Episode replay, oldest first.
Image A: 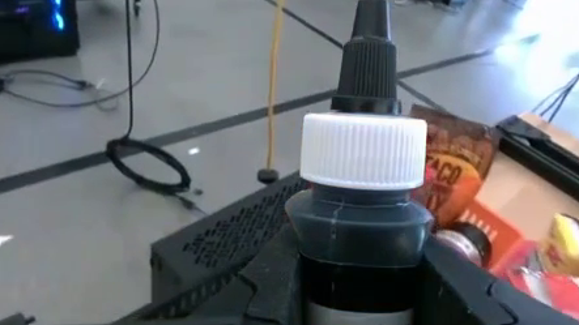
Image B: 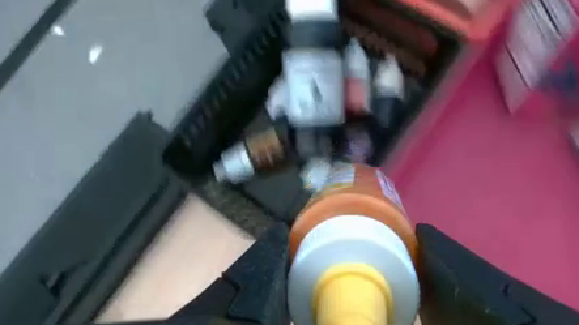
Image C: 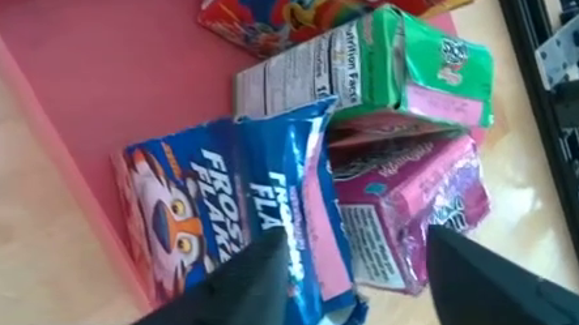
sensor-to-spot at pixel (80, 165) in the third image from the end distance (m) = 1.54
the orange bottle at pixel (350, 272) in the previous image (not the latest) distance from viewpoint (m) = 0.08
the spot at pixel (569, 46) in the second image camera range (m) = 0.18
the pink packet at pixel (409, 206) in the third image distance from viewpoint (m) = 0.15
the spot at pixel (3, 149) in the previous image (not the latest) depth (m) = 1.33
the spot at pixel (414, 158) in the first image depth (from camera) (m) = 0.08
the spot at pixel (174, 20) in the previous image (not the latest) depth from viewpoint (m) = 1.32
